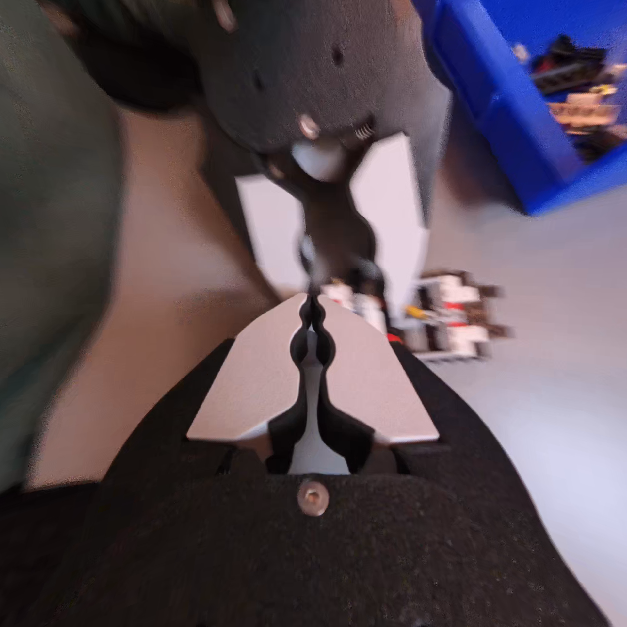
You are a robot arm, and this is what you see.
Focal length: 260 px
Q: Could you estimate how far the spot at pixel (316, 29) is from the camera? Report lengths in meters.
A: 0.090
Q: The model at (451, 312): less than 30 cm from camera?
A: yes
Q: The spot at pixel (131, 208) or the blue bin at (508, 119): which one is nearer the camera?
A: blue bin at (508, 119)
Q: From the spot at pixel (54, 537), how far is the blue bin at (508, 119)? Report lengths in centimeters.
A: 36.9
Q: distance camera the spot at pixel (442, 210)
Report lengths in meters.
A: 0.184
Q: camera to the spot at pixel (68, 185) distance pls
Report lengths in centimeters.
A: 19.1
